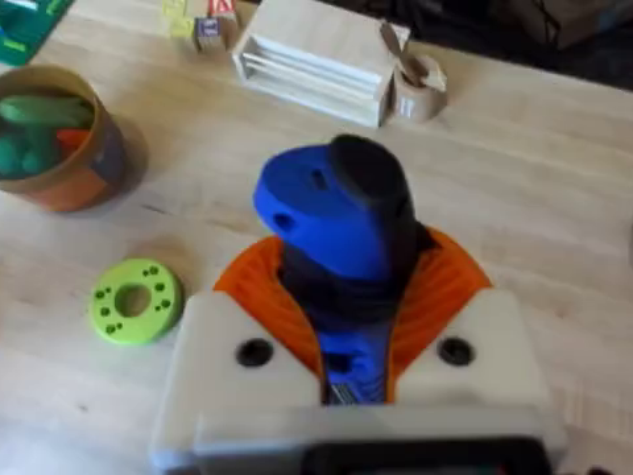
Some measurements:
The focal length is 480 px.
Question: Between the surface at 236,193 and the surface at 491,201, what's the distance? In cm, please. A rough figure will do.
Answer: Around 31 centimetres

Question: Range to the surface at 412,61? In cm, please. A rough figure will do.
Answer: Around 58 centimetres

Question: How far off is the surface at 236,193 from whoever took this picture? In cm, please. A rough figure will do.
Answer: Around 59 centimetres

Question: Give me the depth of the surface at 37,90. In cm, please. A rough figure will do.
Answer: Around 56 centimetres

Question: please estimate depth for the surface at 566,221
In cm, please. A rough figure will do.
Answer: Around 56 centimetres

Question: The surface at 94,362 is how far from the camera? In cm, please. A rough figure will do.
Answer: Around 53 centimetres

